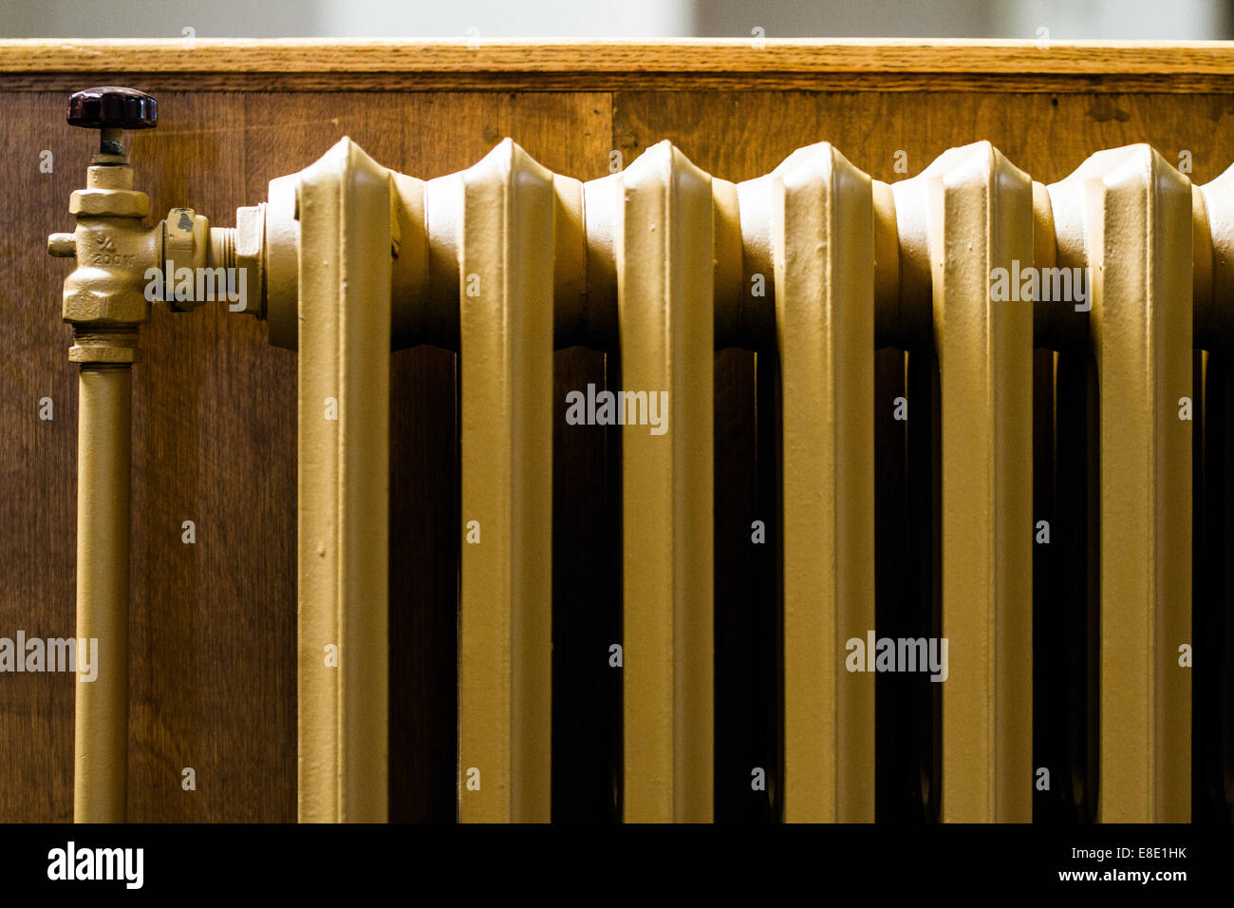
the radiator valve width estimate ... 2.9 inches
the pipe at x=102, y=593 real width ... 0.8 inches
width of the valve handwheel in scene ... 1.4 inches
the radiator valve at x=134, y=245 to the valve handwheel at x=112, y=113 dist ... 2.3 inches
